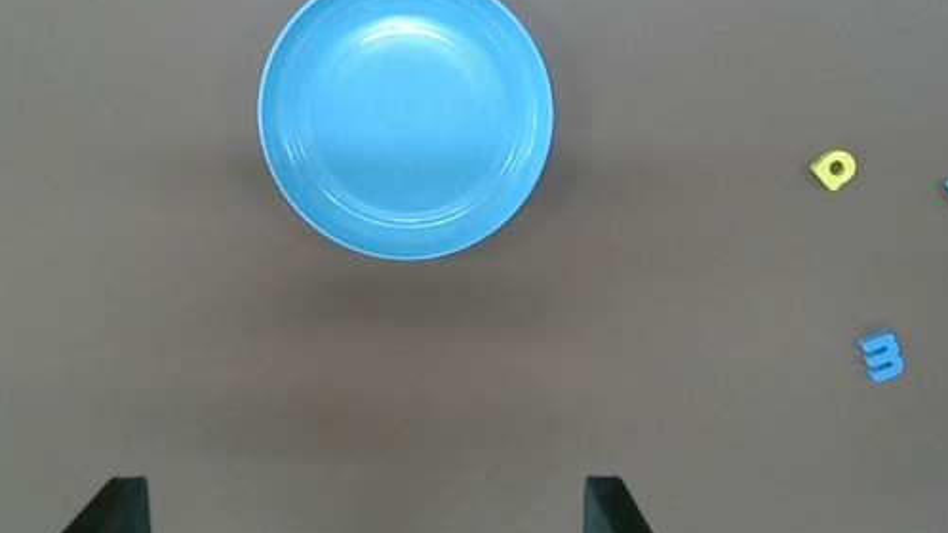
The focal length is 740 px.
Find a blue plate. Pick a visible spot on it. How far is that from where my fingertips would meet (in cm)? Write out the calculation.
Where the fingertips would meet: at (368, 492), depth ≈ 16.4 cm
Blue plate: at (406, 101), depth ≈ 50.8 cm
Ahead = object depth - fingertip depth = 50.8 - 16.4 = 34.4 cm
Right of the fingertips ≈ 0.4 cm
Down from the fingertips ≈ -13.9 cm
Distance = sqrt(ahead^2 + right^2 + down^2) = sqrt(34.4^2 + 0.4^2 + (-13.9)^2) = 37.1 cm
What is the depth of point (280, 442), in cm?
58.7
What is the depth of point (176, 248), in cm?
54.6
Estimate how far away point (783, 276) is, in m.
0.54
